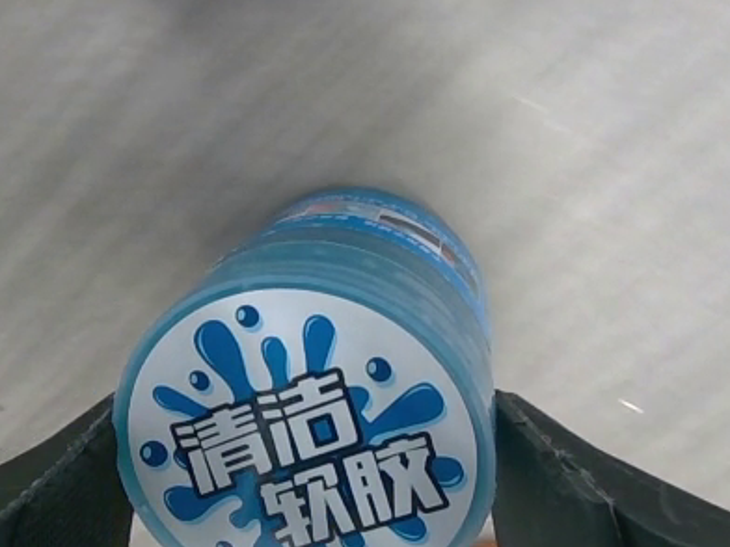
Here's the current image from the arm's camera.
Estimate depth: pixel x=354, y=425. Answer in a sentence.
The distance between the camera and pixel x=354, y=425 comes out to 11.3 cm.
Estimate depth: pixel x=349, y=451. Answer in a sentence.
The distance between the camera and pixel x=349, y=451 comes out to 11.4 cm.
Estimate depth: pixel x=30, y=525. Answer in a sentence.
The distance between the camera and pixel x=30, y=525 comes out to 8.1 cm.
